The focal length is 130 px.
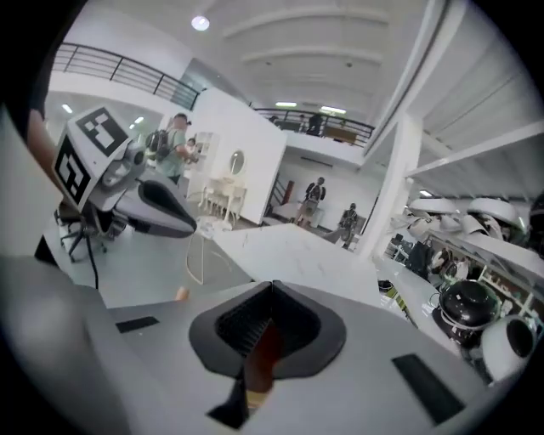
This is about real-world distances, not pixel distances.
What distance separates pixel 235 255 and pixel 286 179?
14.771 ft

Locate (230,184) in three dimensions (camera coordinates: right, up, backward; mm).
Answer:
(-881, 687, -2522)

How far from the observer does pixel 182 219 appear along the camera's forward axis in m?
0.147

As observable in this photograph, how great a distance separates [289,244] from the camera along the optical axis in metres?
0.663

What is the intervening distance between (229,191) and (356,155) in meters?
3.475

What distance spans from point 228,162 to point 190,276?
2.661 m

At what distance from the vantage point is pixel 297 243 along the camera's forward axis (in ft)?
2.321

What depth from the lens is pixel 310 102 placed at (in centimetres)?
467.0

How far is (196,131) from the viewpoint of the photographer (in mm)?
3165

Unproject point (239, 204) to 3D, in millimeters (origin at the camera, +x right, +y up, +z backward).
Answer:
(-774, 310, -2829)

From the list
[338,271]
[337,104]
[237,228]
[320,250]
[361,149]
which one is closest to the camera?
[338,271]

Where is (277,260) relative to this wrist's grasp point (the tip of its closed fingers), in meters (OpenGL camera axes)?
(0.023, -0.114, -0.381)

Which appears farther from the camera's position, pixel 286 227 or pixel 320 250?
pixel 286 227

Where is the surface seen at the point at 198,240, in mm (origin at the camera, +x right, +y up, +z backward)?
(-1014, -309, -1573)

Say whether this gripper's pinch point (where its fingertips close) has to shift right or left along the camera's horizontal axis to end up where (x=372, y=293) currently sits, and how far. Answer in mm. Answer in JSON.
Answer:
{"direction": "right", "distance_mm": 413}

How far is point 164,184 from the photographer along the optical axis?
0.477ft

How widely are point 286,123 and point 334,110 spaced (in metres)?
2.973

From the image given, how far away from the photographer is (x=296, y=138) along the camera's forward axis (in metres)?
3.539

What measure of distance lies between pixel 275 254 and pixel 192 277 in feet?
3.302

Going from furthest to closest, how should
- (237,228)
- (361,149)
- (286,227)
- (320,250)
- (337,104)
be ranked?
(337,104)
(361,149)
(237,228)
(286,227)
(320,250)

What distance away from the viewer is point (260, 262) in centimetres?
44.2

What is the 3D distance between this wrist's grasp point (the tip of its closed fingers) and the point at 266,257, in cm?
39.7

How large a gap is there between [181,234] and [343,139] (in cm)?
452.3

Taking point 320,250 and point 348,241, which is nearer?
point 320,250

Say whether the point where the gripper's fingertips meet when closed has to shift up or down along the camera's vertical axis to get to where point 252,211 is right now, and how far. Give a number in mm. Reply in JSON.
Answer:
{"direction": "up", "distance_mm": 186}

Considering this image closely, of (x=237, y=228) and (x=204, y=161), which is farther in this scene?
(x=204, y=161)

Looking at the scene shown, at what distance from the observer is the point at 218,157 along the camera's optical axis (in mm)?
2958
